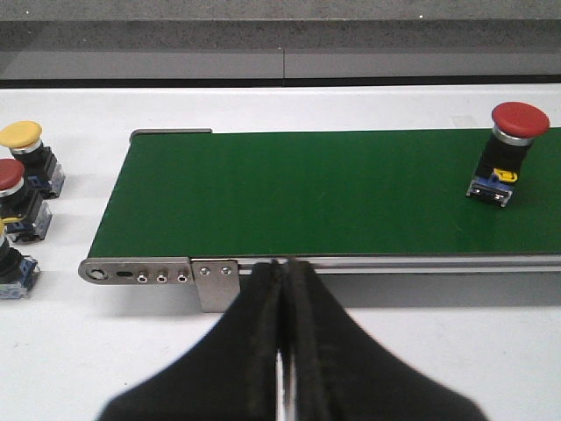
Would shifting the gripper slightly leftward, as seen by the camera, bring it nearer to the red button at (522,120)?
no
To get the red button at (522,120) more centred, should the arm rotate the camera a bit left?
no
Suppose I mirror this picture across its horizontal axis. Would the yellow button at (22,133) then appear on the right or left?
left
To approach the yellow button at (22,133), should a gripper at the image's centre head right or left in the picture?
left
